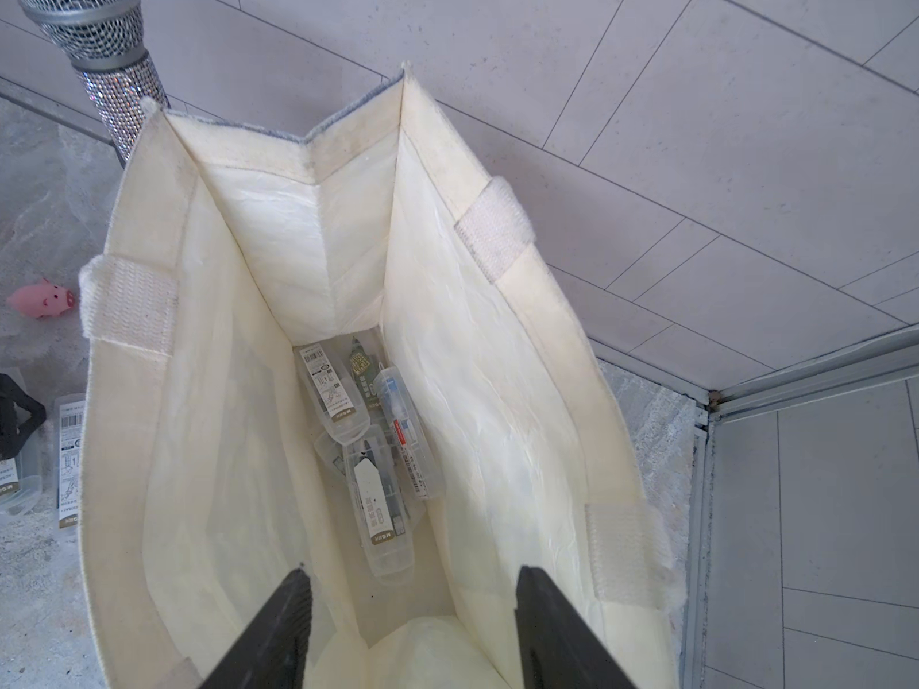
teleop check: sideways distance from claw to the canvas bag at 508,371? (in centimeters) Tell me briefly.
Around 5.4cm right.
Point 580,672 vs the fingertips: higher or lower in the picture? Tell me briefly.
In the picture, point 580,672 appears lower than the fingertips.
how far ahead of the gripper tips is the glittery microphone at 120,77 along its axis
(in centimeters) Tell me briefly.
18.4cm ahead.
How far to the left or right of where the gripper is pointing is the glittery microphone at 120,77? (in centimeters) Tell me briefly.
For the glittery microphone at 120,77: 15.9cm left.
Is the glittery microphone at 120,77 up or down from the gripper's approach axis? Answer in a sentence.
The gripper should go up.
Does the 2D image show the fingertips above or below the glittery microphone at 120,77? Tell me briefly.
The fingertips appear below the glittery microphone at 120,77 in the 2D image.
